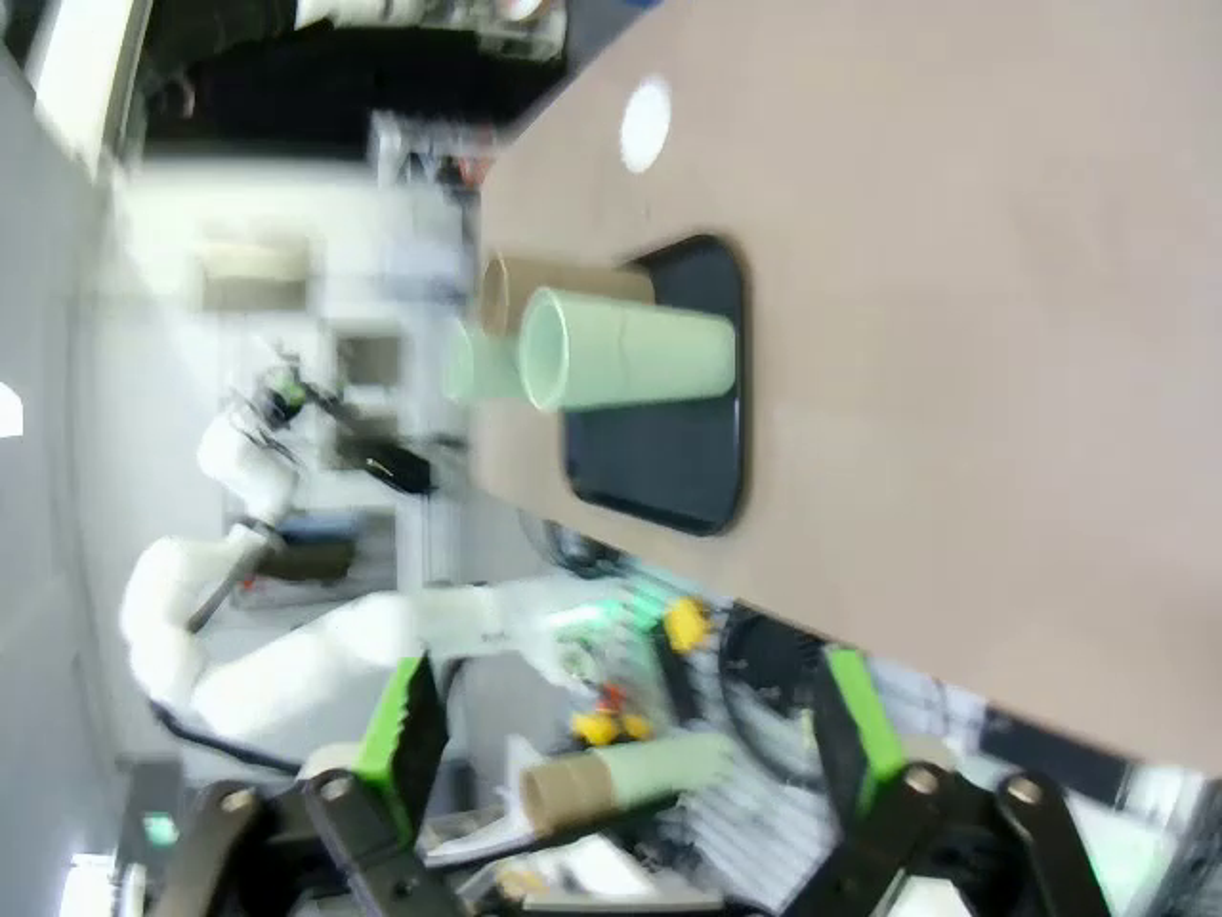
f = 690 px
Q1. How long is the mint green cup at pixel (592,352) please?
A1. 173 millimetres

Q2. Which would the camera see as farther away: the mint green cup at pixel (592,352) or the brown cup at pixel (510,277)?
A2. the brown cup

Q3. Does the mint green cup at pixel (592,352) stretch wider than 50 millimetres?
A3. yes

